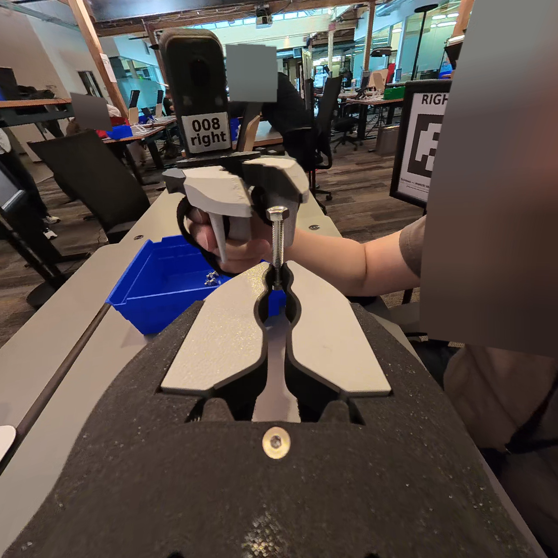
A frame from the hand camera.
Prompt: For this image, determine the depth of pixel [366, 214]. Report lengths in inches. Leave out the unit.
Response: 90.4

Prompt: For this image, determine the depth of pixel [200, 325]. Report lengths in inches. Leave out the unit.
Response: 3.3

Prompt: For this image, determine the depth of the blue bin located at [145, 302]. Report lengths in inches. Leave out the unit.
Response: 15.1

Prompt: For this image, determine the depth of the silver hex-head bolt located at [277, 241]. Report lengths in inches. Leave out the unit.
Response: 4.6

